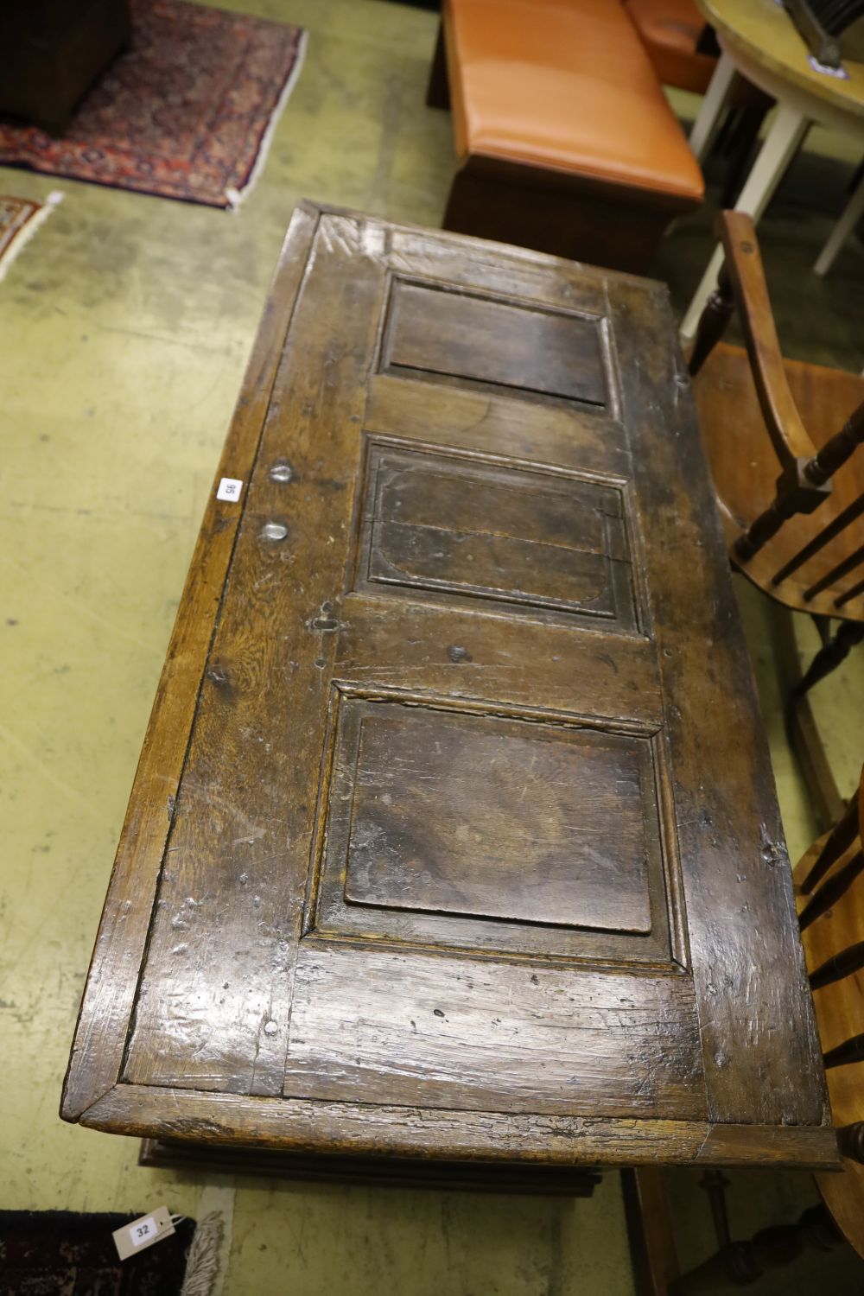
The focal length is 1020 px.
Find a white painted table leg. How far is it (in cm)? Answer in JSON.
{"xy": [754, 197], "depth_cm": 205.6}
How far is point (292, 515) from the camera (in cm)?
114.9
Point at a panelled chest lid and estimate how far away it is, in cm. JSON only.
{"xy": [459, 749], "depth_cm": 103.0}
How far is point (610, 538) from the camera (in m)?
1.24
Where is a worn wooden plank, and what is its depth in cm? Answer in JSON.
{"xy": [173, 715], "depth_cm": 99.3}
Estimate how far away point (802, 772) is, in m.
1.75
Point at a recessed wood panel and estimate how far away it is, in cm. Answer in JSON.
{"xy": [490, 832], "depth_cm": 98.7}
